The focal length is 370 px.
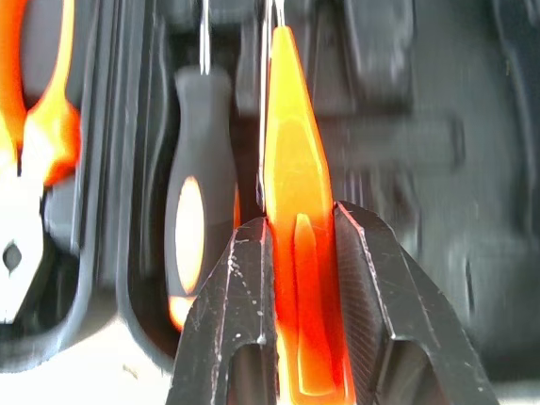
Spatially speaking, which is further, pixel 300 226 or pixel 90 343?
pixel 90 343

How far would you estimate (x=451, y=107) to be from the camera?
0.378ft

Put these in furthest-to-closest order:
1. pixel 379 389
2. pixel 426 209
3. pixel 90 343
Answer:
pixel 90 343 > pixel 426 209 > pixel 379 389

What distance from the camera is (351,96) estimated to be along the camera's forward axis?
118mm

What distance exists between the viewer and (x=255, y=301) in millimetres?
62

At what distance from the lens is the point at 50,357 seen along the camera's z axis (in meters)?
0.118

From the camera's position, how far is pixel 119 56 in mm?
123

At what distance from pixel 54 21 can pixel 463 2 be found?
0.148 m

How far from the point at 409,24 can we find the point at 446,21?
0.012 meters

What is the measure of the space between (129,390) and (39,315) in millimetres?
41

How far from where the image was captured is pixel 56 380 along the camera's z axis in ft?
0.454

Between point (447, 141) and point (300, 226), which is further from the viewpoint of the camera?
point (447, 141)

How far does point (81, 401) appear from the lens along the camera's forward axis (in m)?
0.136

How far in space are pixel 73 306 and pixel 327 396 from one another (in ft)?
0.267

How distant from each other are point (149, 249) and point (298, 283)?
0.053 meters

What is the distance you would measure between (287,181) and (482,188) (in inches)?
2.39

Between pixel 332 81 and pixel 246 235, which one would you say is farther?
pixel 332 81

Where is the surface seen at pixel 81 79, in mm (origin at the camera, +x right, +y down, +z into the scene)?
(-64, -42, 127)

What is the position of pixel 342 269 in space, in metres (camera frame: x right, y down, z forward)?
(0.016, 0.015, 0.084)

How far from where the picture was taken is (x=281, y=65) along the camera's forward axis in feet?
0.347

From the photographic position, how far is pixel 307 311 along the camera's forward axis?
86 mm

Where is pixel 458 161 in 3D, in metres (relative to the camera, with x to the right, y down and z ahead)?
(0.057, -0.012, 0.112)

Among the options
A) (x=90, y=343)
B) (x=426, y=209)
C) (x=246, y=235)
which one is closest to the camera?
(x=246, y=235)
